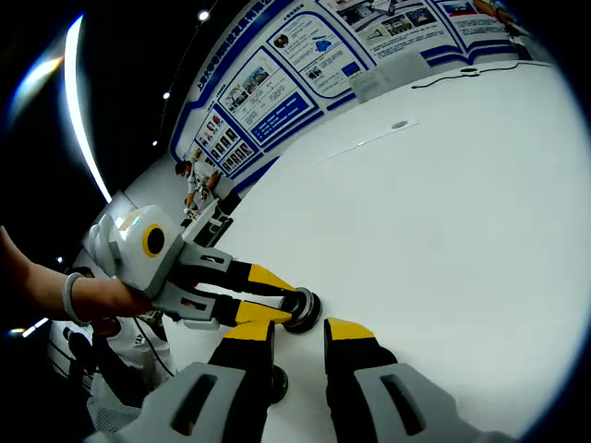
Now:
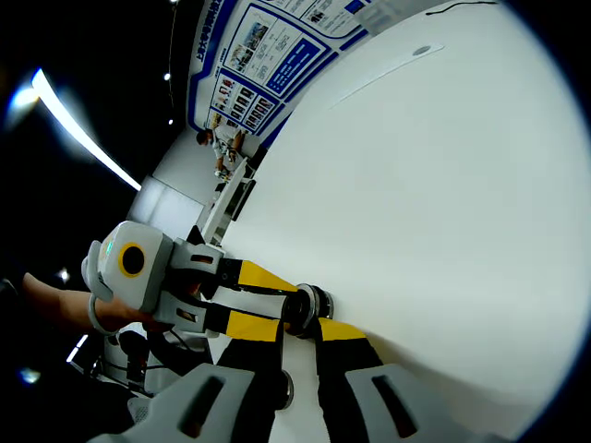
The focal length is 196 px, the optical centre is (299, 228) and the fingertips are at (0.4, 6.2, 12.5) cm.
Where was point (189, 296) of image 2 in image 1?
[194, 289]
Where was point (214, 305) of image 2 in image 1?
[224, 297]
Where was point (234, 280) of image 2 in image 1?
[243, 277]
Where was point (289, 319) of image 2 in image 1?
[291, 312]
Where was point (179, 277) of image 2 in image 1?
[184, 273]
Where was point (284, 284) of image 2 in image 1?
[286, 285]
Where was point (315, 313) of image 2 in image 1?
[307, 313]
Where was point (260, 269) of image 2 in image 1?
[267, 271]
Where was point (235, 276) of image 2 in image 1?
[244, 275]
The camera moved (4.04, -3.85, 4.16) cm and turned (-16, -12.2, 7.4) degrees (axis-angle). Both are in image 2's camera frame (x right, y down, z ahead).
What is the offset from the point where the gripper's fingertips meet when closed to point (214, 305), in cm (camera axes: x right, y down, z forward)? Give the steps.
Match in image 1: (224, 297)
Lens distortion: too large to triangulate
Estimated depth ≈ 13.2 cm
Right of the camera ≈ -6.5 cm
Down from the camera ≈ 6.0 cm
From the fingertips = (right, down, depth) - fingertips = (-6.5, 6.0, 13.2) - (0.4, 6.2, 12.5) = (-6.9, -0.2, 0.7) cm
If I closed now, would that point be between the fingertips? no
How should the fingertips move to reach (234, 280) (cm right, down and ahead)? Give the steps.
Match in image 1: (243, 277)
Lens distortion: small
Corrected for the turn = (243, 277) rotated by (16, 12.2, -7.4) degrees = (290, 224)
Disparity in x = 290 - 234 = 56 px
Pixels from centre = 290 - 299 = -9 px
Depth = (focal length × move right - pixels from centre × move ahead) / disparity = (196 × 4.04 - (-9) × 4.16) / 56 = (791.84 - (-37.44)) / 56 = 829.28 / 56 = 14.8 cm
Right of the camera ≈ -5.3 cm
Down from the camera ≈ 4.2 cm
From the fingertips = (right, down, depth) - fingertips = (-5.3, 4.2, 14.8) - (0.4, 6.2, 12.5) = (-5.7, -2.0, 2.3) cm
If I closed now, would that point be between the fingertips? no
